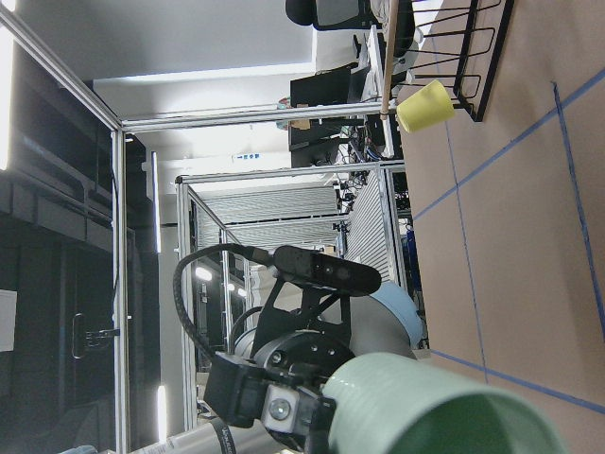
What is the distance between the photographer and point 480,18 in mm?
799

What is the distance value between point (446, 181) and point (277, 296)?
81.1 cm

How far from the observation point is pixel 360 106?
1422 mm

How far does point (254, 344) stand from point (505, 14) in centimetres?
67.2

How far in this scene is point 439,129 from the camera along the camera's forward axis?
1.074 m

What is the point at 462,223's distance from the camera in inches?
38.43

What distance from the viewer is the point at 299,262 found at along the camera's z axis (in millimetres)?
317

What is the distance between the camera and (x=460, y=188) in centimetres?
97.0

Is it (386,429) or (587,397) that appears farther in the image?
(587,397)

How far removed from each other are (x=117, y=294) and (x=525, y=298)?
1.063 m

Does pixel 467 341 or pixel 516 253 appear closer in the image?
pixel 516 253

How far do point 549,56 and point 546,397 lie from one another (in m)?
0.518

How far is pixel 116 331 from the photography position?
1257mm

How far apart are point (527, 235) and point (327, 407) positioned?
63.2 cm

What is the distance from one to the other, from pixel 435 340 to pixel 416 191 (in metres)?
0.440

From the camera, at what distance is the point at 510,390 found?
2.668 feet

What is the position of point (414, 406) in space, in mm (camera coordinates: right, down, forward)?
(40, 65, 158)

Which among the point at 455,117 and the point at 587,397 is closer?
the point at 587,397

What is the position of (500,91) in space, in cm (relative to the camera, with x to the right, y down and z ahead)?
(33.9, -23.2, 75.3)

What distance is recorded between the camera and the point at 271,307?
0.336 meters

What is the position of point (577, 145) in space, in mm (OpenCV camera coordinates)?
(355, -104, 566)

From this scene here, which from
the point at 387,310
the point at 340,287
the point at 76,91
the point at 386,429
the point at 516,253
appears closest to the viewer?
the point at 386,429

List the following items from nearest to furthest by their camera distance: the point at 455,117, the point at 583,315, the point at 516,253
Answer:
the point at 583,315
the point at 516,253
the point at 455,117
